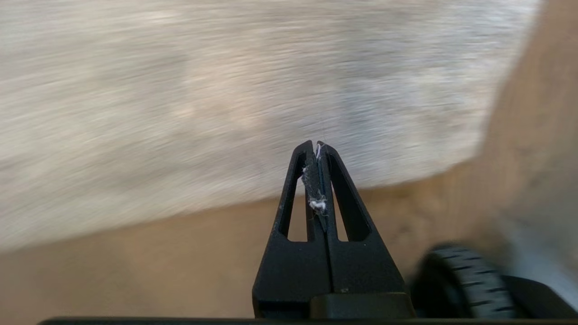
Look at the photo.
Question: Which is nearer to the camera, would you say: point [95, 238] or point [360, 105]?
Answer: point [360, 105]

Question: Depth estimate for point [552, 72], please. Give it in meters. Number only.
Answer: 0.338

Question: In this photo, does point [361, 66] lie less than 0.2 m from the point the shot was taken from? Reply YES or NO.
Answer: NO.

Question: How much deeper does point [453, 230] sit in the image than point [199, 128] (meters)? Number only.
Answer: 0.198

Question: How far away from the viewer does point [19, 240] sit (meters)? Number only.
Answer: 0.346

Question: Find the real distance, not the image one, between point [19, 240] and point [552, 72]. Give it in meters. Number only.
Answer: 0.654

